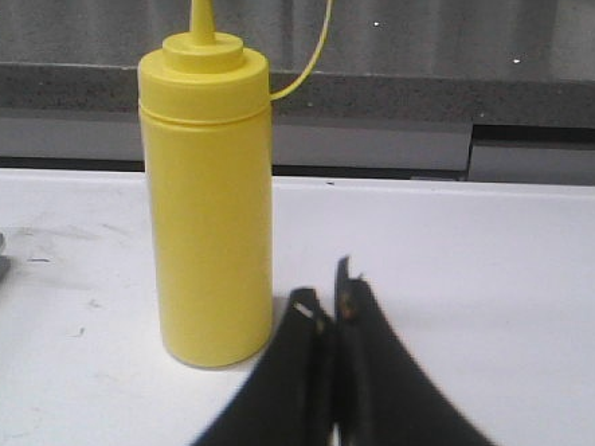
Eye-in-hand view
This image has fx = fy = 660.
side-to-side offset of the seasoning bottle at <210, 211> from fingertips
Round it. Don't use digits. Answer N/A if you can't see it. Six centimetres to the left
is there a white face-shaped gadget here No
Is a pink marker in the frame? No
